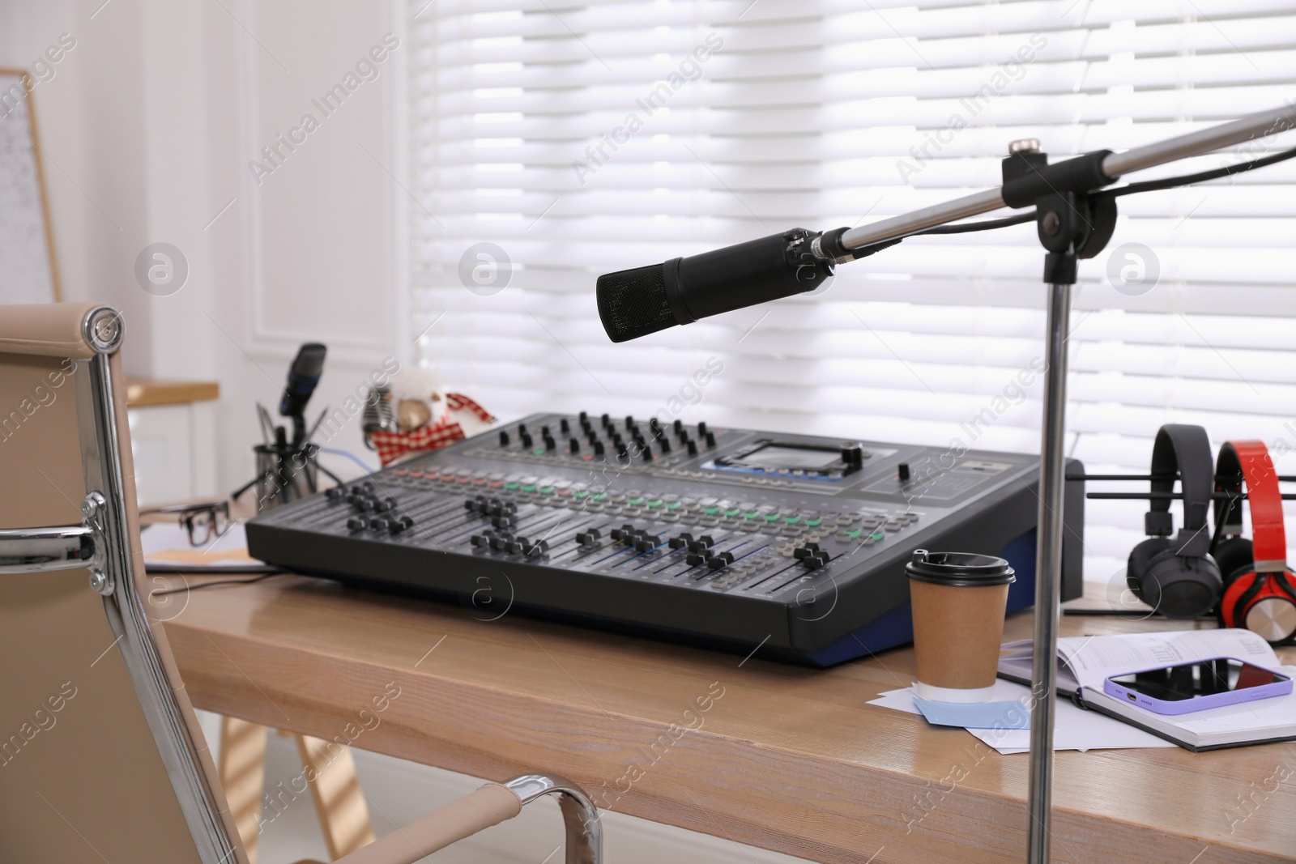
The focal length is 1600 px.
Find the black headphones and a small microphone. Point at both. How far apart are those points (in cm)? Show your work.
Black headphones: pixel (1190, 551), depth ≈ 146.6 cm
Small microphone: pixel (709, 283), depth ≈ 112.2 cm
Gap across the image ≈ 50.1 cm
Depth gap = 146.6 - 112.2 = 34.4 cm
Straight-line distance = sqrt(gap across the image^2 + depth gap^2) = sqrt(50.1^2 + 34.4^2) = 60.8 cm
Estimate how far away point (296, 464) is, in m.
1.966
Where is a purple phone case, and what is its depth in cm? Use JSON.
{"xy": [1198, 700], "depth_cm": 122.8}
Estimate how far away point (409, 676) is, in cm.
136.8
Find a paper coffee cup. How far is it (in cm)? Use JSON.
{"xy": [957, 622], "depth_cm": 124.9}
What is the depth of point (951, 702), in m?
1.265
